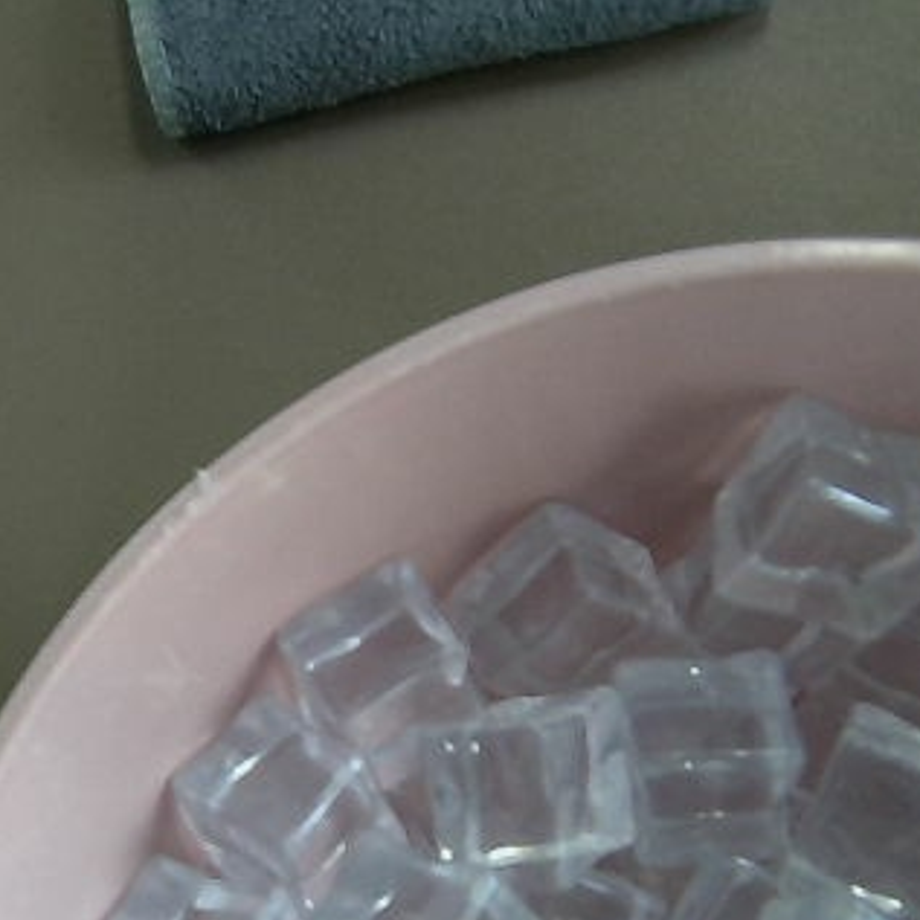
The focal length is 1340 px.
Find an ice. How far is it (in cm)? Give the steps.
Location: (567, 602)
Edge pixels: (469, 639), (652, 564)
Apparent span = √((652 − 469)² + (639 − 564)²) = 198 px
Physical span ≈ 2.7 cm
Depth = focal length × physical span ÷ apparent span = 1340 × 2.7 ÷ 198 = 18.3 cm
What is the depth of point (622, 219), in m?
0.256
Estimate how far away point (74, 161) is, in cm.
27.5
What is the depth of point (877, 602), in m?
0.173
